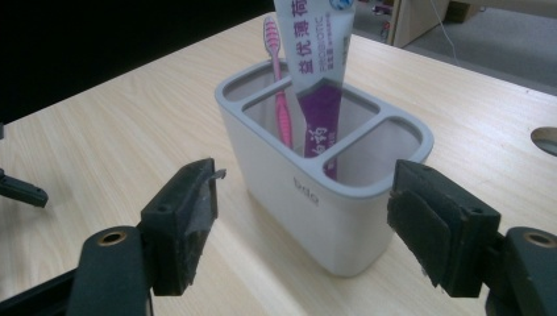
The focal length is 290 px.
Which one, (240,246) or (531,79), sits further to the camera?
(531,79)

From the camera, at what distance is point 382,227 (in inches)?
7.16

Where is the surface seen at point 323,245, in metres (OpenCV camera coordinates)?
(0.031, 0.060, 0.197)

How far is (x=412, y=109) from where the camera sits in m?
0.355

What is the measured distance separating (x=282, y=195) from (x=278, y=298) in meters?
0.082

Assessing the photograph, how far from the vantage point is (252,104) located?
0.207 meters

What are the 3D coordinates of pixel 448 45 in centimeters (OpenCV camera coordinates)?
(101.2, -67.1, 169.7)

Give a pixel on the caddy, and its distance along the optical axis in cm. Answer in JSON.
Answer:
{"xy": [328, 198], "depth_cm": 14.8}

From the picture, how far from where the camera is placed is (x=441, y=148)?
1.009 feet

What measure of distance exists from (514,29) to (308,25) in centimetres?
226.1

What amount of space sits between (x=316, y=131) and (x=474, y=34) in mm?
2095

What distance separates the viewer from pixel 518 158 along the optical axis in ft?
0.946

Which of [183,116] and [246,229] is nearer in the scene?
[246,229]

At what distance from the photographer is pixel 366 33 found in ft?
6.220

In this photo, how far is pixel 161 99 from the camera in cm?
42.7

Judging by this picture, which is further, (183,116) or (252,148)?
(183,116)

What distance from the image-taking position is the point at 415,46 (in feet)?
5.630

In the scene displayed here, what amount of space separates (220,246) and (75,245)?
142 millimetres
